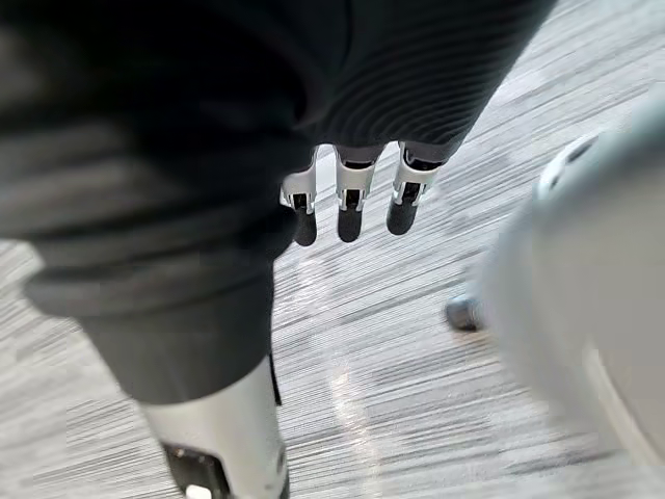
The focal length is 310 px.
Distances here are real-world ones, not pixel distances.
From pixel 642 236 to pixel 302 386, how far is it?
53.7cm

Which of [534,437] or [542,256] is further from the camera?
[534,437]

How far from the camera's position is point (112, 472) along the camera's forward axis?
780 mm

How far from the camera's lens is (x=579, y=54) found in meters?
0.466

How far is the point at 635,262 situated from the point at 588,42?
1.606ft

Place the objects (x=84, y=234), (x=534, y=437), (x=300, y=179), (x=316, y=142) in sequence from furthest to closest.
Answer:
(x=534, y=437), (x=300, y=179), (x=316, y=142), (x=84, y=234)

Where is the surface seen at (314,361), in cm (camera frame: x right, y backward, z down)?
(-1.9, -58.9, 18.7)

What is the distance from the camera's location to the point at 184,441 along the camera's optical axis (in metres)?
0.058

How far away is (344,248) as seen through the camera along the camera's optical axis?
0.585 meters

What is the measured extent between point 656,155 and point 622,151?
0.016m

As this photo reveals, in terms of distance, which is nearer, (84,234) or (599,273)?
(84,234)

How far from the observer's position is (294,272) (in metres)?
0.624

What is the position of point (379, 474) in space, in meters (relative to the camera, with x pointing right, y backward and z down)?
(0.092, -0.522, 0.354)

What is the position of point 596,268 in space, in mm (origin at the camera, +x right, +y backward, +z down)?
(175, -201, 4)

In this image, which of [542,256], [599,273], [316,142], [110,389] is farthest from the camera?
[110,389]

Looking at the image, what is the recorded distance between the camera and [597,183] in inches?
7.07

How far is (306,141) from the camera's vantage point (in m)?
0.064

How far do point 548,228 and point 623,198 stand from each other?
5.5cm

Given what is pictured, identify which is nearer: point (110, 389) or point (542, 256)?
point (542, 256)

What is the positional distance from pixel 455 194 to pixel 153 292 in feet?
1.767

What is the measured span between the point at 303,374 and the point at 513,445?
34.8cm

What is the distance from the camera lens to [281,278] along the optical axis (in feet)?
2.079

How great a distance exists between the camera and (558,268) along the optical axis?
9.19 inches
